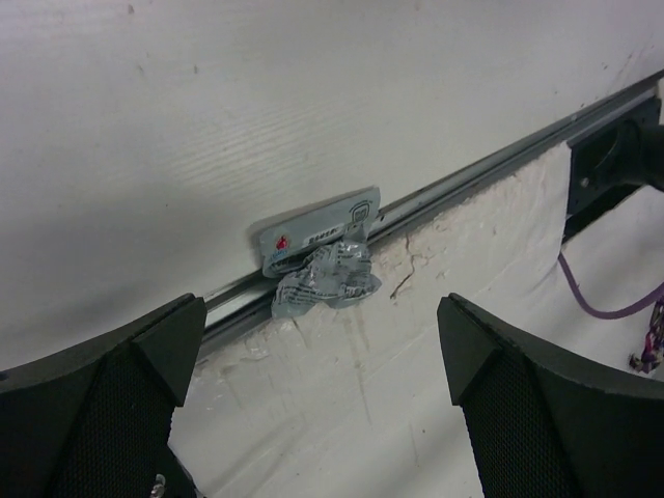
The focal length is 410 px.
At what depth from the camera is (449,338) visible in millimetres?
138

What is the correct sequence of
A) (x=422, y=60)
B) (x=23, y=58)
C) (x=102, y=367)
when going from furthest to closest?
(x=422, y=60)
(x=23, y=58)
(x=102, y=367)

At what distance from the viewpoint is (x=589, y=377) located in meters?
0.070

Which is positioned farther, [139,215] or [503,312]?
[503,312]

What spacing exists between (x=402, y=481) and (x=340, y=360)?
0.185 metres

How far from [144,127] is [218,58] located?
47 millimetres

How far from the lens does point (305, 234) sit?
234 mm

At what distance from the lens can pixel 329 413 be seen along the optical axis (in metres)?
0.293

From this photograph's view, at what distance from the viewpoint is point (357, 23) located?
0.226m

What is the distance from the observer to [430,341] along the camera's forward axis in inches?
13.43

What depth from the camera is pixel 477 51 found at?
0.287 m

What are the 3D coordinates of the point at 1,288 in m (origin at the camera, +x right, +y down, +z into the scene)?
(-0.139, 0.015, 0.165)

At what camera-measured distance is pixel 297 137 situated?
224 millimetres

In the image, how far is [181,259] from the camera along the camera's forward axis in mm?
205

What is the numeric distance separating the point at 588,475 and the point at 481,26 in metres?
0.300

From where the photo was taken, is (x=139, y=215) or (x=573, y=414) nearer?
(x=573, y=414)

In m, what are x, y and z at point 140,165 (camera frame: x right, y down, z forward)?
(-0.090, -0.039, 0.182)

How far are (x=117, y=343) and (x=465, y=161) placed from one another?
0.279 meters

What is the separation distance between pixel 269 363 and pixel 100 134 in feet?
0.501

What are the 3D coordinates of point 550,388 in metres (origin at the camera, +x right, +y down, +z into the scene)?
(0.040, 0.026, 0.076)

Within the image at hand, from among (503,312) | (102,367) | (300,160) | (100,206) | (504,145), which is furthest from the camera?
(503,312)

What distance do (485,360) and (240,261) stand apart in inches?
6.03
